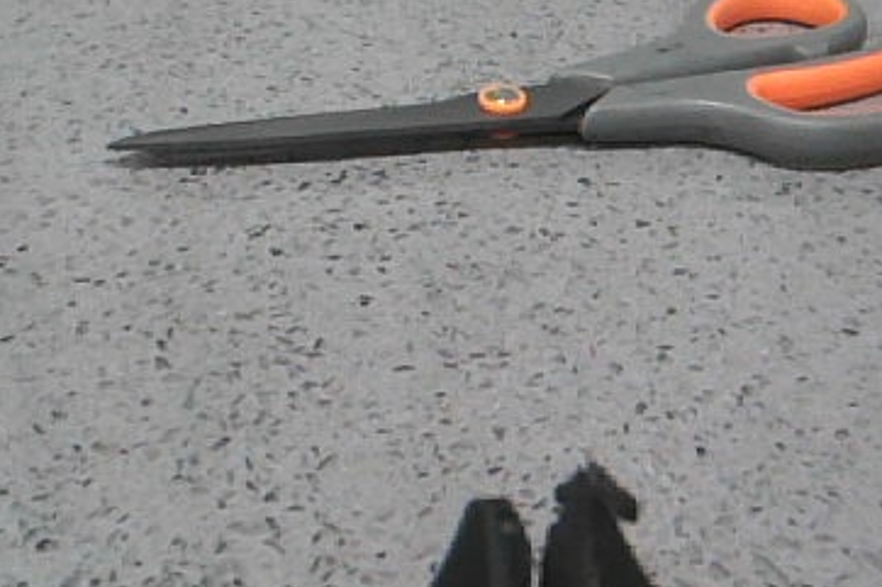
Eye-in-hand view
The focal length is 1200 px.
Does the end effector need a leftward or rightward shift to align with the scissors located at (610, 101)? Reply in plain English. Measured against the claw, the scissors located at (610, 101) lies right.
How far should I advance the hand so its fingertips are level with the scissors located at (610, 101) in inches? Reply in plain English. Moving straight along its axis, the tool tip reaches the level of the scissors located at (610, 101) after 6 in.
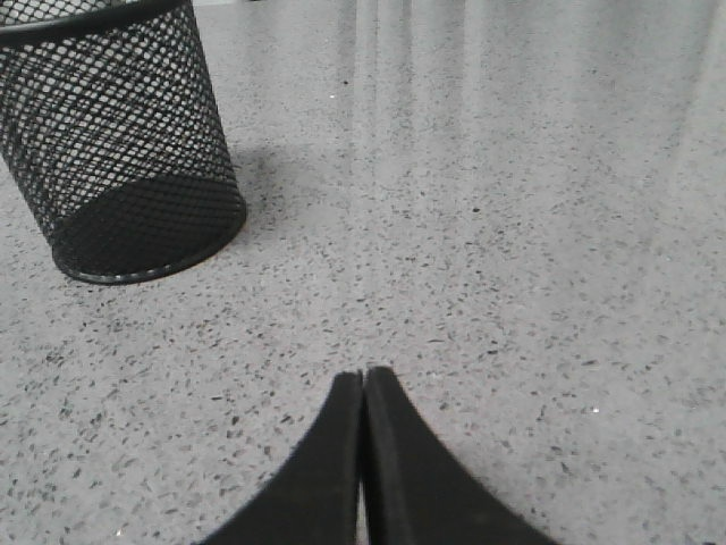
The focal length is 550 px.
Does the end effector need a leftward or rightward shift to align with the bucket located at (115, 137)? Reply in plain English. Measured against the claw, the bucket located at (115, 137) lies left.
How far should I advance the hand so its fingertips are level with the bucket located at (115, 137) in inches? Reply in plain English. Moving straight along its axis, the tool tip reaches the level of the bucket located at (115, 137) after 4 in.
